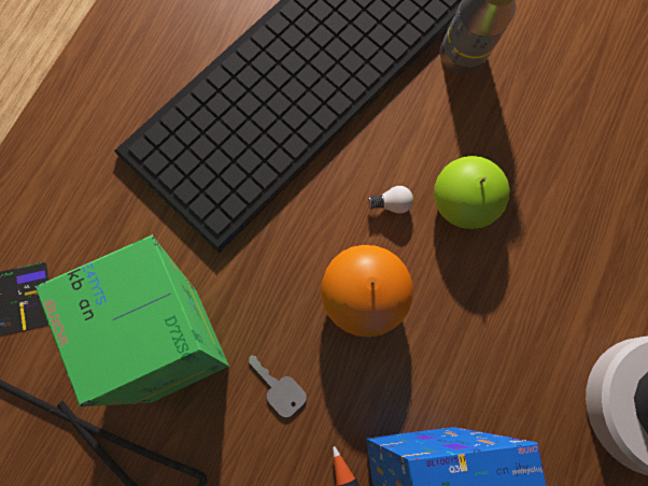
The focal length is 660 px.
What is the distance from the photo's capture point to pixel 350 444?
534mm

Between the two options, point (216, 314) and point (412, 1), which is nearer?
point (216, 314)

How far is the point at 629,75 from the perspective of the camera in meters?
0.625

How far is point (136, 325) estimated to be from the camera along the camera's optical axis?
0.344 metres

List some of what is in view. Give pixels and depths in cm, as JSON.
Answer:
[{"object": "bulb", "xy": [393, 200], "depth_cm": 56.1}, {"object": "key", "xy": [281, 390], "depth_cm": 53.6}]

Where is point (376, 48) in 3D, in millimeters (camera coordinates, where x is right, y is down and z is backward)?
(48, -177, -596)

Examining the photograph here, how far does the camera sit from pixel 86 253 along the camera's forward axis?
1.816 ft

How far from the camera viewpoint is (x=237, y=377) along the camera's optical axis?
539mm

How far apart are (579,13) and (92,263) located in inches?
20.59

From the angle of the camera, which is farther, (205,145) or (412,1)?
(412,1)

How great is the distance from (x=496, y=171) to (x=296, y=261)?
181 millimetres

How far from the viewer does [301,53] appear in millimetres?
590

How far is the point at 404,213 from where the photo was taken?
0.581 meters

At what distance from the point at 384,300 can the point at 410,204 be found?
4.16 inches

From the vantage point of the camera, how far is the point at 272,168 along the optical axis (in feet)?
1.861

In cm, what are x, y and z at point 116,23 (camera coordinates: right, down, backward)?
(-19.6, -20.9, -60.4)

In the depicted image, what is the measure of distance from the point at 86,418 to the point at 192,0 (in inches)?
15.39
